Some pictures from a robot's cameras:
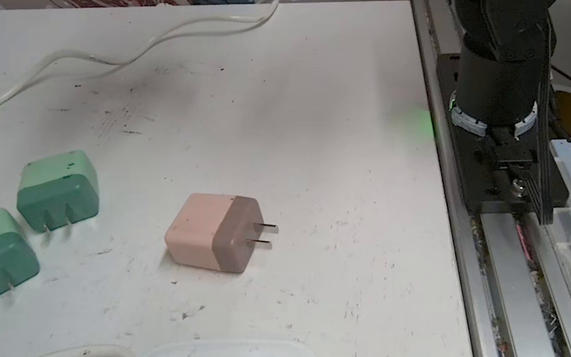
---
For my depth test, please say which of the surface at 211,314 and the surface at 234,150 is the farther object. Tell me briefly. It would be the surface at 234,150.
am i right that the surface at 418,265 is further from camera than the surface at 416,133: No.
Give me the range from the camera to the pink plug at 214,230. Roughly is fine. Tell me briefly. Approximately 261 millimetres.
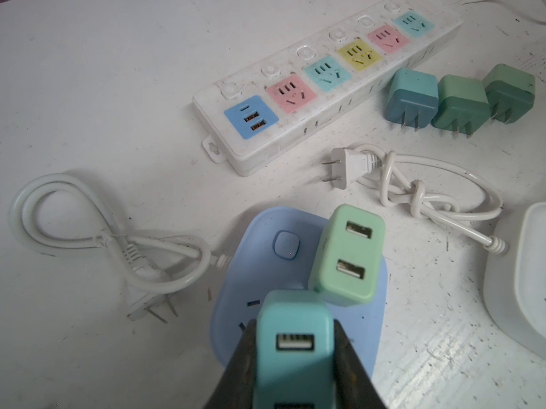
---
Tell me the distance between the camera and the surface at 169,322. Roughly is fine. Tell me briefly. 165 millimetres or so.
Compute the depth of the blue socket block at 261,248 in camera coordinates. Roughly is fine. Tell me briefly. It's 149 millimetres away.
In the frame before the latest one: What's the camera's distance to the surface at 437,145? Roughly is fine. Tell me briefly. It's about 333 millimetres away.
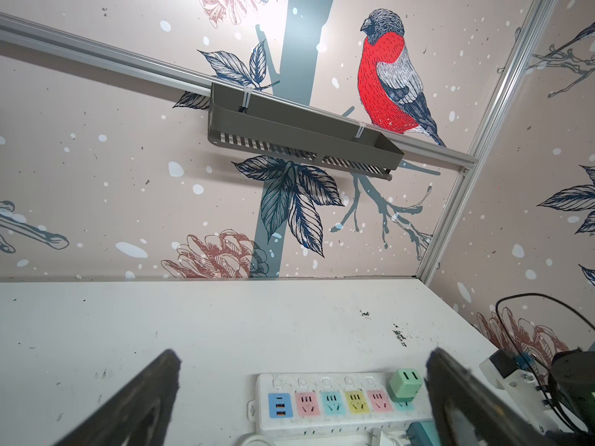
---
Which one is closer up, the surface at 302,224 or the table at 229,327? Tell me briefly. The table at 229,327 is closer to the camera.
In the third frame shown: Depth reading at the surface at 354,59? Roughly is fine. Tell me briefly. About 589 millimetres.
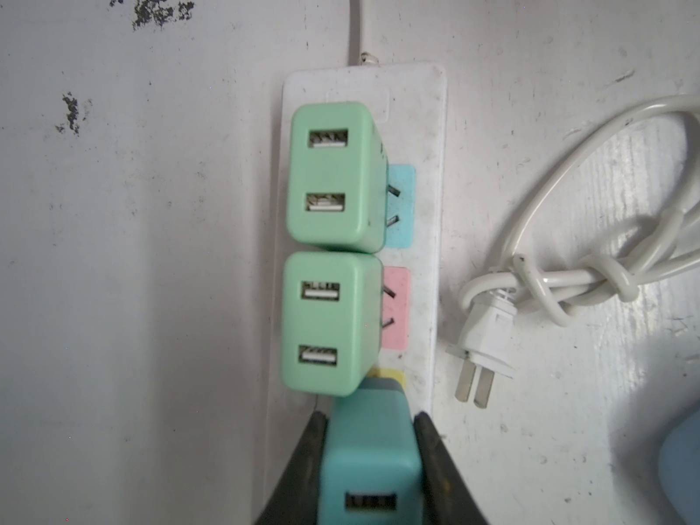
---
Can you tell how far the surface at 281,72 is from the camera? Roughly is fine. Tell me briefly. Around 175 millimetres.
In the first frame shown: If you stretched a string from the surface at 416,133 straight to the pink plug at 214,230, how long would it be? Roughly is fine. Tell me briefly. Best guess: 183 millimetres.
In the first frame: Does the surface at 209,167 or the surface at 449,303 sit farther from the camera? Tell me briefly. the surface at 209,167
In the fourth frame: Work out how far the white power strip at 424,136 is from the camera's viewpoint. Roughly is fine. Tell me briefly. Somewhere near 124 millimetres.
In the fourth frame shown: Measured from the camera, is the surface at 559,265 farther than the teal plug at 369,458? Yes.
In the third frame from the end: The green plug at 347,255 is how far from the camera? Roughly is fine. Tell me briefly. 101 millimetres from the camera.
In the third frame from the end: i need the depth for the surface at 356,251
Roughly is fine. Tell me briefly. Depth: 101 millimetres.
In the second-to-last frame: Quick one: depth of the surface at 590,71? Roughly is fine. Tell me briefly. I'd say 556 millimetres.
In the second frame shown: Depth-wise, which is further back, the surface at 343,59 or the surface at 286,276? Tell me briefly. the surface at 343,59
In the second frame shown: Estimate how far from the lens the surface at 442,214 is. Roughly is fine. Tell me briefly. About 167 millimetres from the camera.
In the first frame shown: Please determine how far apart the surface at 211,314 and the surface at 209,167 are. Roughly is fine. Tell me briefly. Around 128 millimetres, point to point.
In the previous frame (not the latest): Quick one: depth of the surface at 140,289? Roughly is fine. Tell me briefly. 548 millimetres from the camera.
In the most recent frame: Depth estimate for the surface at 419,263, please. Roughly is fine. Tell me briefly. About 126 millimetres from the camera.
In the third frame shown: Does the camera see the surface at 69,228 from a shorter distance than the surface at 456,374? No.
